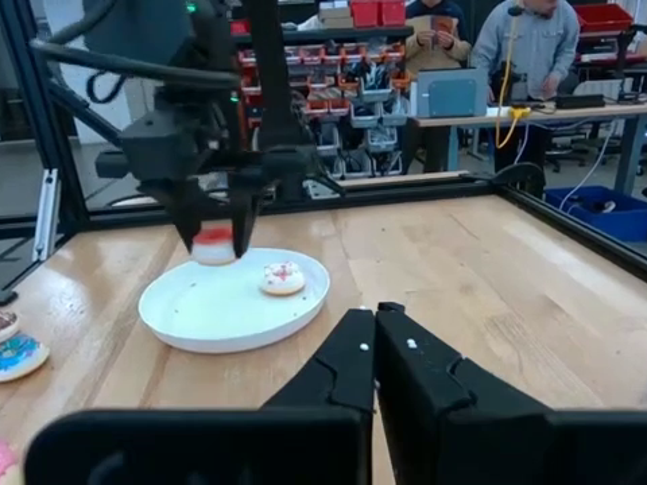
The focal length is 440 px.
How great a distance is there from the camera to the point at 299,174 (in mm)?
344

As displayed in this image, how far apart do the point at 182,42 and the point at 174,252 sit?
0.405m

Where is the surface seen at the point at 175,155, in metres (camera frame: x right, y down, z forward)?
(-0.101, -0.059, 0.299)

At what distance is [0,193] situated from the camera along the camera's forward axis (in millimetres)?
3250

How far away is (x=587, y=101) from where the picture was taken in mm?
2410

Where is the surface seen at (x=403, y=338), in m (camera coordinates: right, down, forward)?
(0.015, 0.018, 0.083)

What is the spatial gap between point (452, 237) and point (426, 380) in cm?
56.2

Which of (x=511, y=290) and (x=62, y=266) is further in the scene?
(x=62, y=266)

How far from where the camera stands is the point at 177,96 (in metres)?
0.322

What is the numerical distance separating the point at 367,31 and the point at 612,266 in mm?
2039

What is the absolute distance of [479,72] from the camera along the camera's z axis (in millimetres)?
2196

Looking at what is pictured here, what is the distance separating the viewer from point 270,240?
25.40 inches

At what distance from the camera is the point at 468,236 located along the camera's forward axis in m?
0.605

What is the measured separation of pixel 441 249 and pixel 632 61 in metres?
3.603

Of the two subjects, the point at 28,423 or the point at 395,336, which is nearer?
the point at 395,336

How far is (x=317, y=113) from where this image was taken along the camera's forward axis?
2.286 meters

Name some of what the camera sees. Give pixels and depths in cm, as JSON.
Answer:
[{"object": "small whitish donut", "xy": [283, 280], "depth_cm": 47.3}]

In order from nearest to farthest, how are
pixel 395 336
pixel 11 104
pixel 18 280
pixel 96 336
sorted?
pixel 395 336 < pixel 96 336 < pixel 18 280 < pixel 11 104
